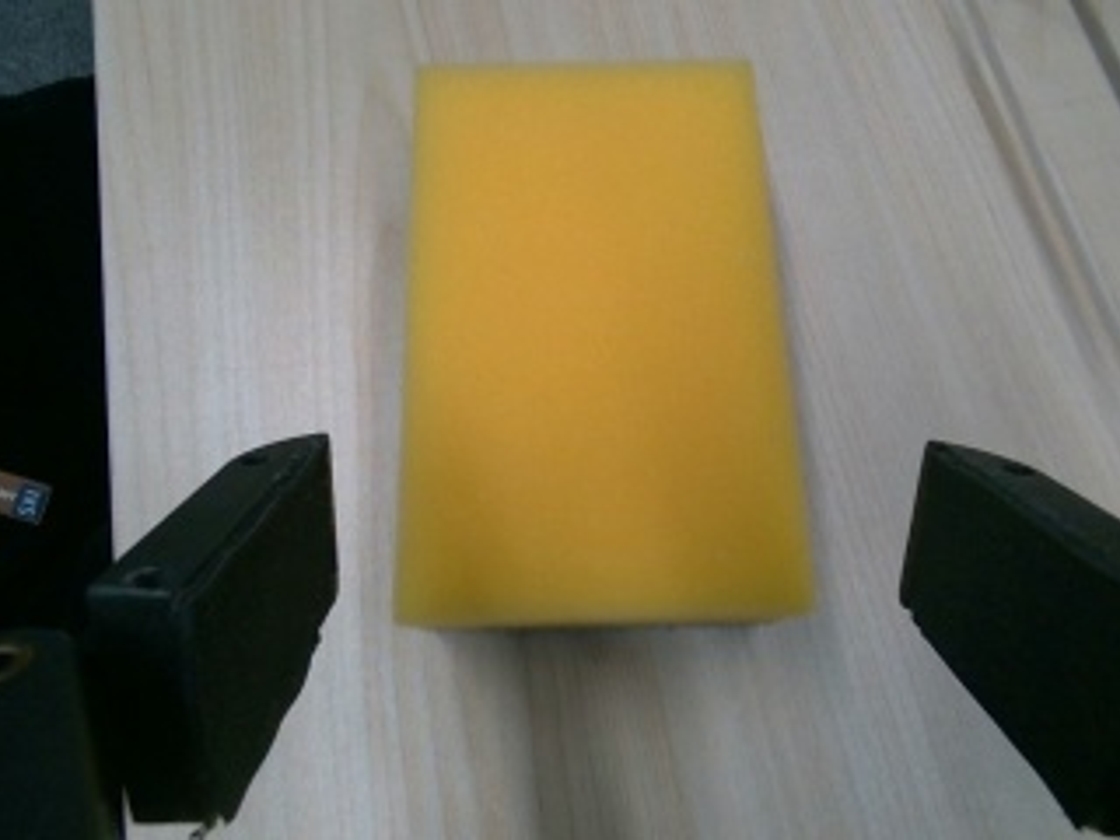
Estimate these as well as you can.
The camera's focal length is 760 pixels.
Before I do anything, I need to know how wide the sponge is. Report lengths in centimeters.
Maybe 6.8 cm.

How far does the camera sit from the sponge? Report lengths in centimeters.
13.6 cm.

